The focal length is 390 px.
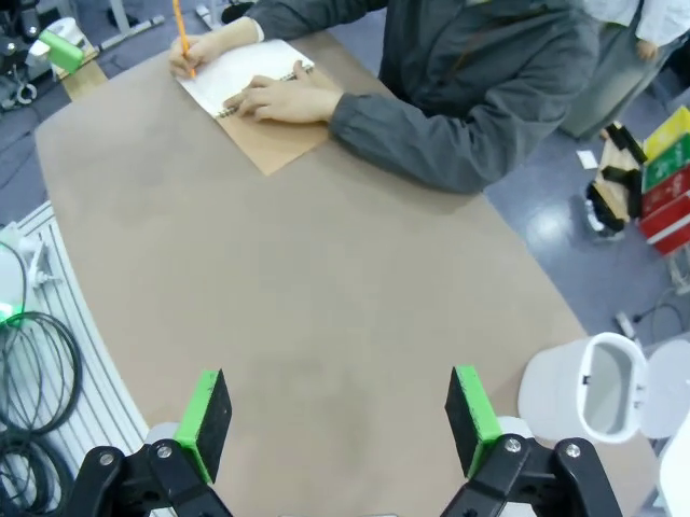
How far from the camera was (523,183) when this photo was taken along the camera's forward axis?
1754mm

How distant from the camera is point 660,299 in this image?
5.478ft

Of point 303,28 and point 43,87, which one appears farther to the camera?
point 43,87

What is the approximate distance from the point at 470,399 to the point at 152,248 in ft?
1.647

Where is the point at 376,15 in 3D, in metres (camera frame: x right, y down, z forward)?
(0.193, -1.513, 2.021)

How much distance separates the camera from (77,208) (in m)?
0.504

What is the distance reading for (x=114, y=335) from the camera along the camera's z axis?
0.455 metres

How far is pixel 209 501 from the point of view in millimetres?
75

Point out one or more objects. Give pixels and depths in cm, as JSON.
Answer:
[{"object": "notebook", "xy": [232, 67], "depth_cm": 62.0}]

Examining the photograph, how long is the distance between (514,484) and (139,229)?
552mm

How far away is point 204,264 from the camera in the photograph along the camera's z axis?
0.504 meters

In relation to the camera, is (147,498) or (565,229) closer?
(147,498)

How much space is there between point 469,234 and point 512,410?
267 mm

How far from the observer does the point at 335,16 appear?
646mm

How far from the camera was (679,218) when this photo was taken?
4.958ft

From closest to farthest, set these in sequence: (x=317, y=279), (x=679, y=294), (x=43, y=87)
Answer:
1. (x=317, y=279)
2. (x=43, y=87)
3. (x=679, y=294)

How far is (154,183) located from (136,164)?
55 millimetres

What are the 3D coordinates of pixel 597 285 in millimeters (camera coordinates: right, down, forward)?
(1230, 94, 1630)
